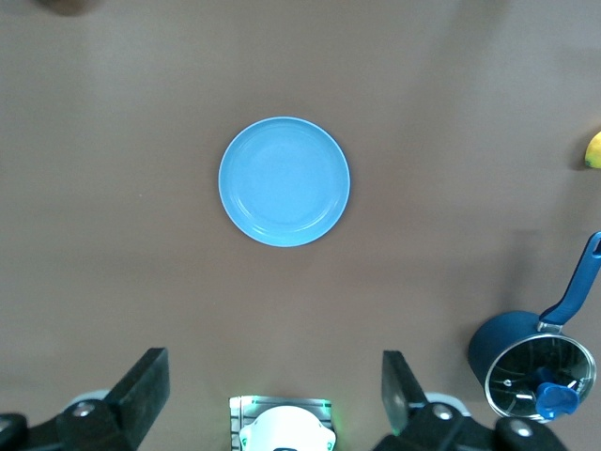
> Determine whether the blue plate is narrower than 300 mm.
yes
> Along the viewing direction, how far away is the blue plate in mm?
It's roughly 567 mm from the lens.
